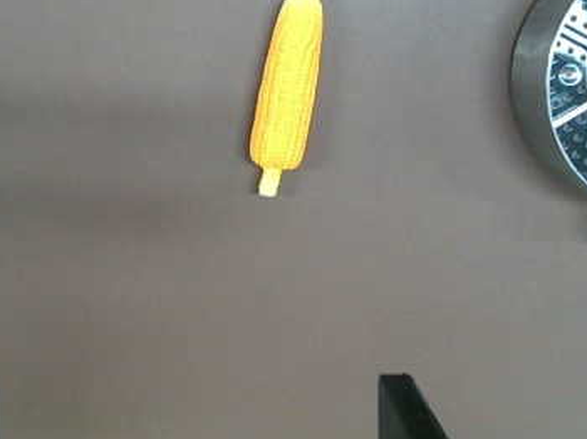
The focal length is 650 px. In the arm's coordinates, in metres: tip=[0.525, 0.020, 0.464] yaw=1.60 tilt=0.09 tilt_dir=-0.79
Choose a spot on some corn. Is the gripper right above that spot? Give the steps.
Corn: pixel (279, 134)
Where the gripper would land: (249, 125)
Error right in the image ~ 0.027 m
Error up in the image ~ -0.002 m
Image right, in the arm's axes = (cos(yaw), sin(yaw)) = (cos(1.60), sin(1.60)) = (-0.029, 1.000)
Image up, in the arm's axes = (-sin(yaw), cos(yaw)) = (-1.000, -0.029)
Move = error right * image right + error up * image up = 0.027 * (-0.029, 1.000) + (-0.002) * (-1.000, -0.029) = (0.001, 0.027) m
Target = tip + move = (0.525, 0.020) + (0.001, 0.027) = (0.526, 0.047) m
Length of the move = sqrt(0.001**2 + 0.027**2) = 0.027 m
Lined up (within 0.02 m)? 0.027 >= 0.02, so no
